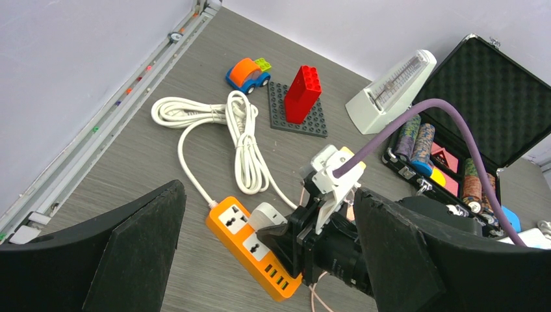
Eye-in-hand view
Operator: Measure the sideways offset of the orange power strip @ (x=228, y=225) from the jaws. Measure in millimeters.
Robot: Something like 63mm left.
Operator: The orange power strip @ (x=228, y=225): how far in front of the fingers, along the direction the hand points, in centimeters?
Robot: 9.7cm or so.
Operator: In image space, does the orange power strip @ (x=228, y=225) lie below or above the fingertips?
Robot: The orange power strip @ (x=228, y=225) appears below the fingertips in the photo.
